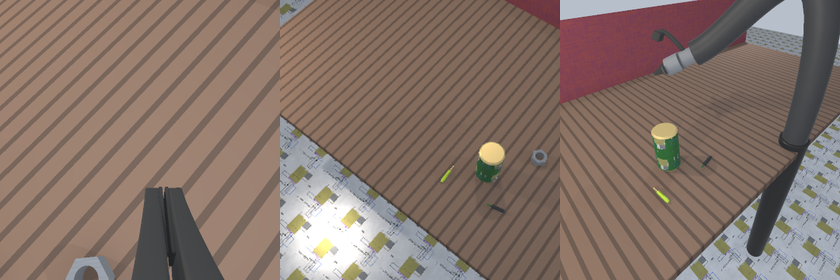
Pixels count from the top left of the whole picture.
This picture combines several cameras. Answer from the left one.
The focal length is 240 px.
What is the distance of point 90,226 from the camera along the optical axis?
26.2 cm

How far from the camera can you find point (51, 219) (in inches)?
10.81

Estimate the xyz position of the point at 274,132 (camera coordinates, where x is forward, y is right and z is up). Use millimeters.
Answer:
(262, 149, 8)

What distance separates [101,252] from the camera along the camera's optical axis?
249mm

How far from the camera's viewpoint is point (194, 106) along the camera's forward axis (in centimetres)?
29.5

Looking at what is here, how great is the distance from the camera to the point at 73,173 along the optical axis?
0.293m

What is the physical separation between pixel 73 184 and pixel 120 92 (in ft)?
0.451

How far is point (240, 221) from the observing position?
234mm

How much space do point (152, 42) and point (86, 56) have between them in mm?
104

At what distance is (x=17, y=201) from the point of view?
293mm

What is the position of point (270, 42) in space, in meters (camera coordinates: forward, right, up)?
(0.311, 0.172, 0.128)

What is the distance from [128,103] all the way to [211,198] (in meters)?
0.158

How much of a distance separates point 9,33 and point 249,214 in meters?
0.479

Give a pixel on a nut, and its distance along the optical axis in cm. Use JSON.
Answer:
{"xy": [93, 261], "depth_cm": 22.7}

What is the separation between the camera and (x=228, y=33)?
0.331 meters
